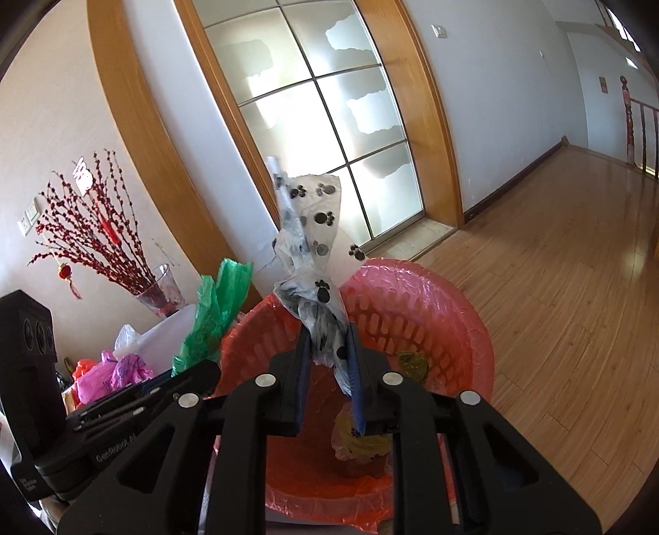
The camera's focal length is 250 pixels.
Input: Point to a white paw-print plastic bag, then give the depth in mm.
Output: <313, 247>, 118 millimetres
